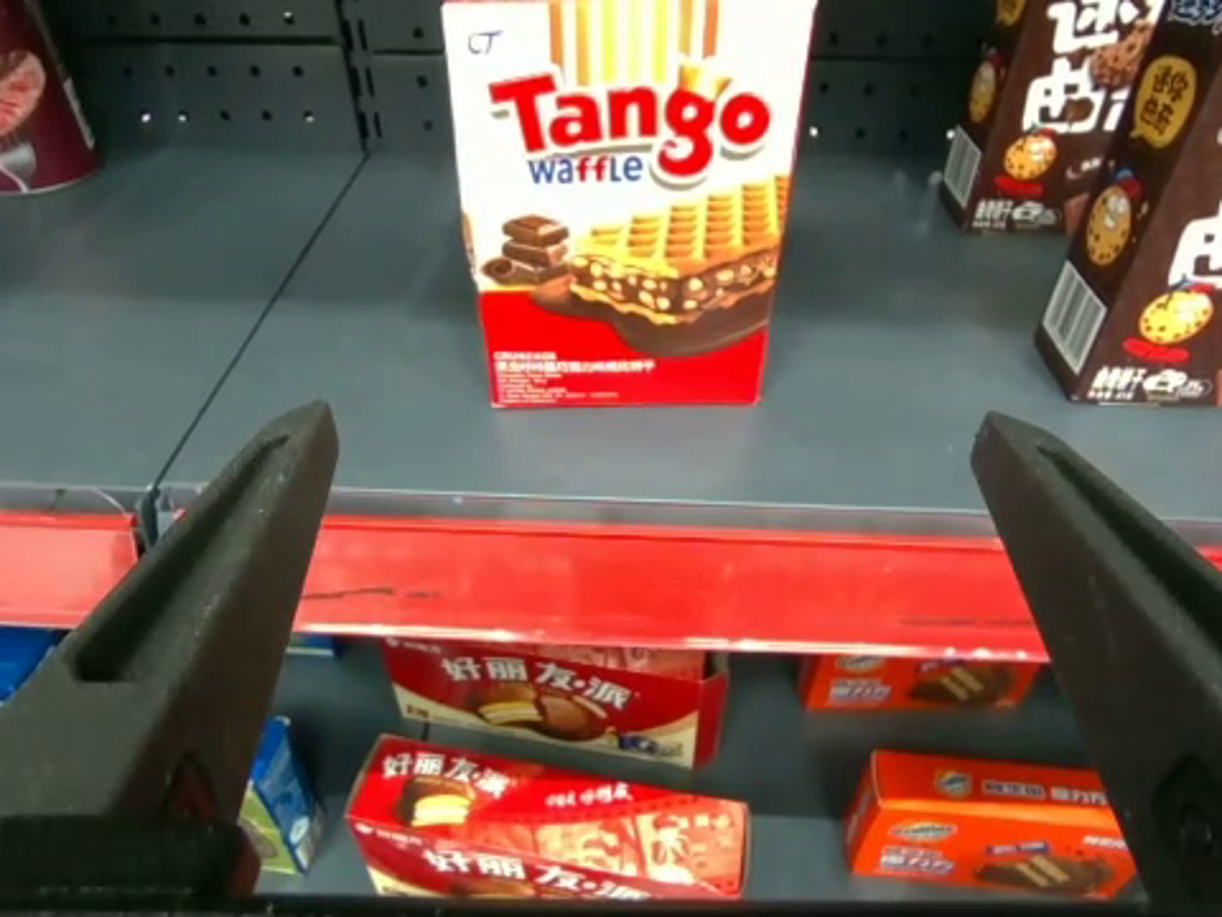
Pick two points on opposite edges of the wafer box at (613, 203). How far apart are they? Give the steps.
Physical span: about 9.5 cm
Opposite edges: (462, 203), (787, 203)
Span in the image = 787 - 462 = 325 px
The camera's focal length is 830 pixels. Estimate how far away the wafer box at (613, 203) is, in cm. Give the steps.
Depth = focal length * physical span / span in the image = 830 * 9.5 / 325 = 24.3 cm
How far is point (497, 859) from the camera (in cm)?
46.4
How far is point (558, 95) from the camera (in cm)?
22.2
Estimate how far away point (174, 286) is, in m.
0.351
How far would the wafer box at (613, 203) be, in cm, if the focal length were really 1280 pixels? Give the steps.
Depth = focal length * physical span / span in the image = 1280 * 9.5 / 325 = 37.4 cm
